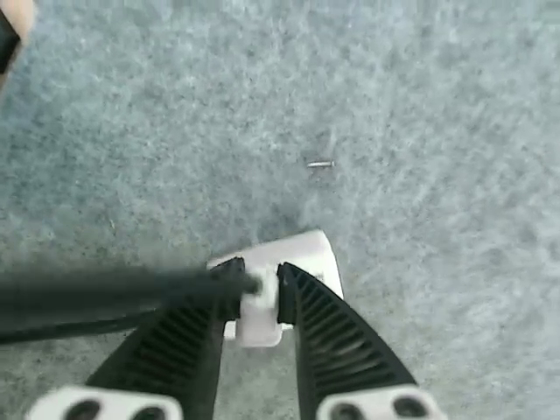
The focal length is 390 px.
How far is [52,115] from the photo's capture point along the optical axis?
0.128m

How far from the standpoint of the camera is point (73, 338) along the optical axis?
0.513 ft

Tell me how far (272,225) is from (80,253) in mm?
72

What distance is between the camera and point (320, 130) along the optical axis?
141 mm

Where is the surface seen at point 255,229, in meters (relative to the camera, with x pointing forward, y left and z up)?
(0.152, 0.013, -0.007)

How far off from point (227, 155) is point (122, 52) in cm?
4.6

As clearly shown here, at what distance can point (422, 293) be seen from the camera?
0.569 ft

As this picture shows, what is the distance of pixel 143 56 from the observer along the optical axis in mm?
125

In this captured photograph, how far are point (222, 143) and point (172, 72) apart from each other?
28mm

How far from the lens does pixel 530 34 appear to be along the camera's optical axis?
0.138m

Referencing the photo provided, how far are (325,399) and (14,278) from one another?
0.129 meters

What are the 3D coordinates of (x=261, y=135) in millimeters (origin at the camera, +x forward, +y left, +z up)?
(139, 10, 27)

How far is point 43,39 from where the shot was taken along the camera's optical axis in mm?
120

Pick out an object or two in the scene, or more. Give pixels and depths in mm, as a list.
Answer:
- white connector (302,254): 148 mm

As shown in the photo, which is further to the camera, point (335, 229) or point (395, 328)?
point (395, 328)

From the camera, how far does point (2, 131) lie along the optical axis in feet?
0.421

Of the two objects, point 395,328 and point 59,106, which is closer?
point 59,106

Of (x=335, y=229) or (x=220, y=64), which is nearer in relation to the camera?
(x=220, y=64)
